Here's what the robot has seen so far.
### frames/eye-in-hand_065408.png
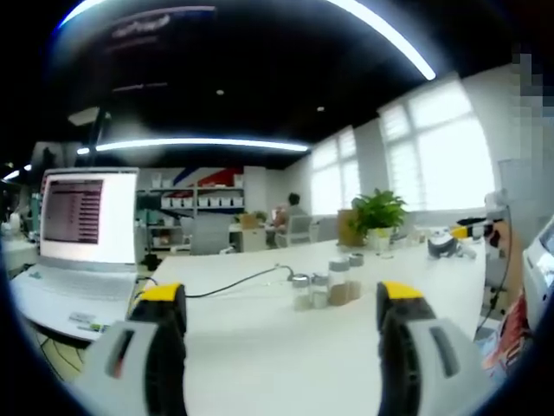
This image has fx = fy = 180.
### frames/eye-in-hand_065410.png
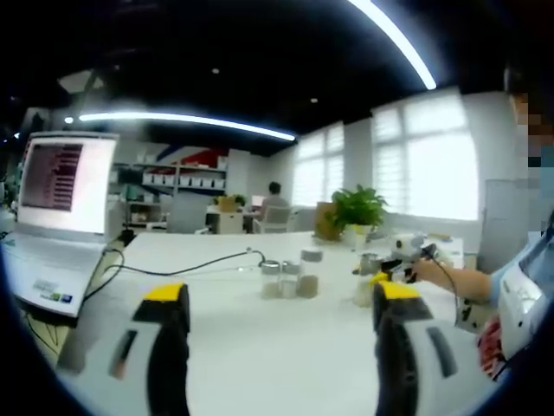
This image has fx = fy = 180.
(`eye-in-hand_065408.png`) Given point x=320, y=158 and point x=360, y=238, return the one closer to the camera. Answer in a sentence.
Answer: Point x=360, y=238 sits closer.
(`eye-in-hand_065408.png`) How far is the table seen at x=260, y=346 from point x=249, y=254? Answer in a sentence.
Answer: They're about 0.834 meters apart.
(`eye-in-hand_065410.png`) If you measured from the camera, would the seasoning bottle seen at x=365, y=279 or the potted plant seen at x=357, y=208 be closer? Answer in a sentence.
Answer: It looks like the seasoning bottle is nearer.
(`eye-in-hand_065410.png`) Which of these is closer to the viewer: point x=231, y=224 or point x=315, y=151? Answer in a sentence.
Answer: Point x=231, y=224 is the nearer one.
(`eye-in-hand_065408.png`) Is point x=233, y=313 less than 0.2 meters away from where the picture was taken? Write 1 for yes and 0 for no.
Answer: 0
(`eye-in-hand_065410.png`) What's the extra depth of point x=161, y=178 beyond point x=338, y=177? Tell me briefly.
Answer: About 0.850 meters further away.
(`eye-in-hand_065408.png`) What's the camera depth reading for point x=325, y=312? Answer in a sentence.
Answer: The depth is 0.379 meters.
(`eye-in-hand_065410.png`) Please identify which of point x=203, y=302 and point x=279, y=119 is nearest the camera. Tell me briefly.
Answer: Point x=203, y=302, it seems.
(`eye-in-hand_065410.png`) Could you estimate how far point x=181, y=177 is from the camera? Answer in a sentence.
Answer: It's 4.452 meters away.
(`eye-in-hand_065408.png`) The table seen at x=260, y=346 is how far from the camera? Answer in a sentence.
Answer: It's roughly 0.258 meters from the lens.
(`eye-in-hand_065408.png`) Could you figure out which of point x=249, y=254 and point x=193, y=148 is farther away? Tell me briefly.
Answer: Point x=193, y=148, I'd say.
